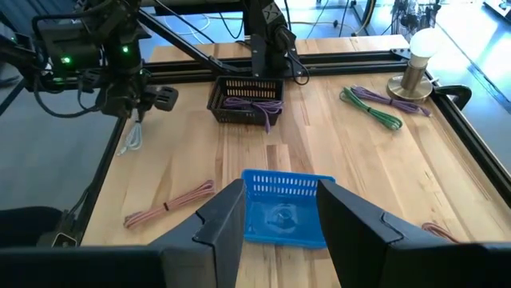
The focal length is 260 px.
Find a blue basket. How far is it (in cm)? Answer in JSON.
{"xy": [281, 216], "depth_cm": 44.3}
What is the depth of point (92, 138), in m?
1.764
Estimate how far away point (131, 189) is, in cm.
48.7
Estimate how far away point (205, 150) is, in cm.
54.0
